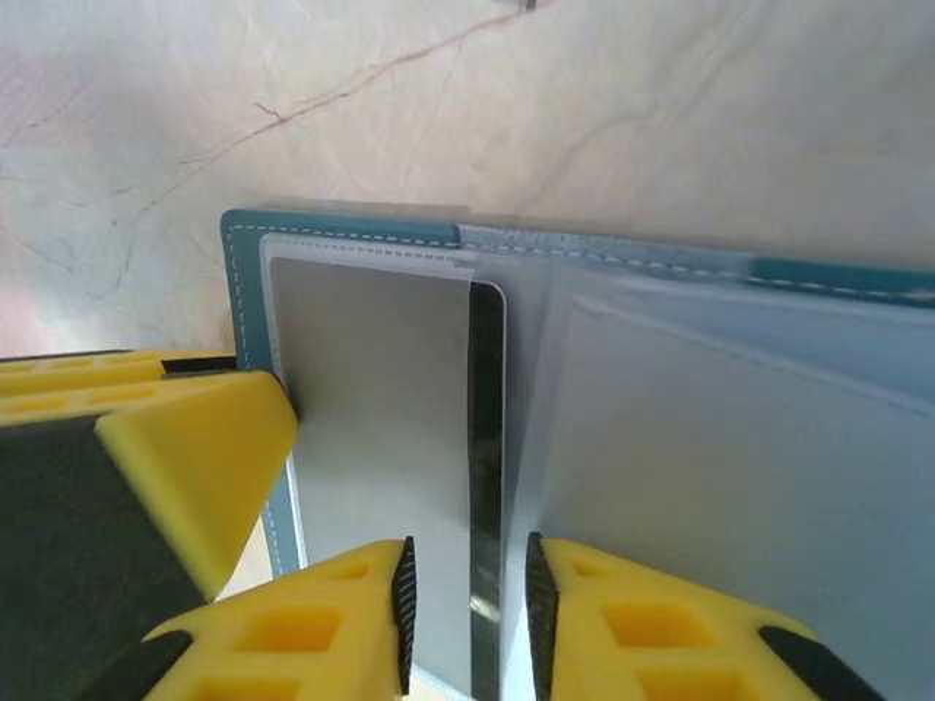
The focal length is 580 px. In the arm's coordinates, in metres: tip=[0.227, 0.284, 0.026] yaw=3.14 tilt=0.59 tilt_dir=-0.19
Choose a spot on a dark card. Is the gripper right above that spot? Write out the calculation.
Dark card: pixel (485, 482)
Going straight down, the gripper lands at: (517, 517)
Error right in the picture: about -0.007 m
Error up in the picture: about 0.005 m
Picture right, in the arm's axes = (cos(yaw), sin(yaw)) = (cos(3.14), sin(3.14)) = (-1.000, 0.002)
Picture up, in the arm's axes = (-sin(yaw), cos(yaw)) = (-0.002, -1.000)
Move = error right * picture right + error up * picture up = -0.007 * (-1.000, 0.002) + 0.005 * (-0.002, -1.000) = (0.007, -0.005) m
New position = tip + move = (0.227, 0.284) + (0.007, -0.005) = (0.234, 0.279) m
Length of the move = sqrt(0.007^2 + (-0.005)^2) = 0.009 m
Lined up (within 0.02 m)? 0.009 < 0.02, so yes
